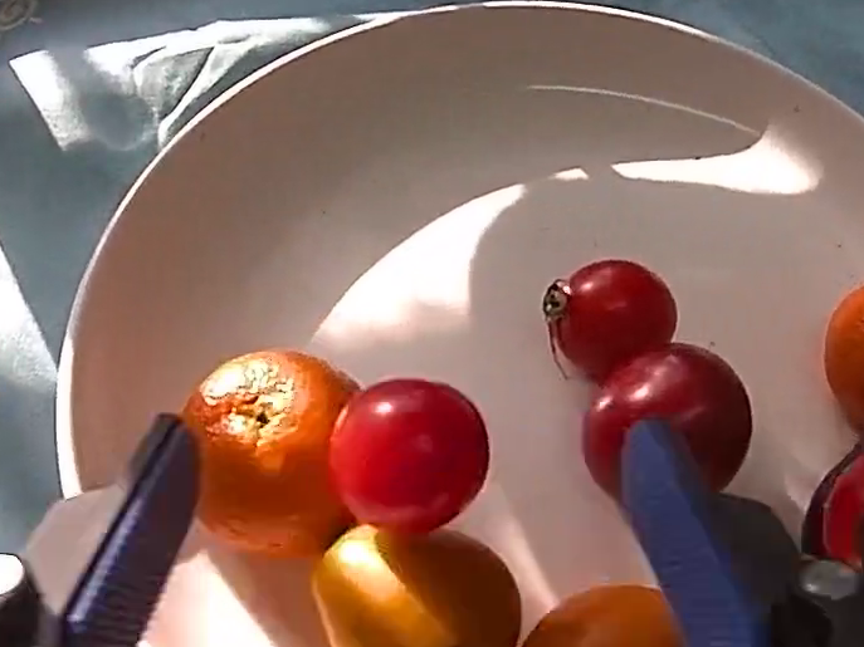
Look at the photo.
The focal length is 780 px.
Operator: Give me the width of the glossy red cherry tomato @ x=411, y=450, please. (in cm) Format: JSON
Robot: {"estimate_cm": 2.7}
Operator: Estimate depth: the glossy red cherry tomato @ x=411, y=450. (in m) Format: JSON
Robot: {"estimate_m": 0.121}
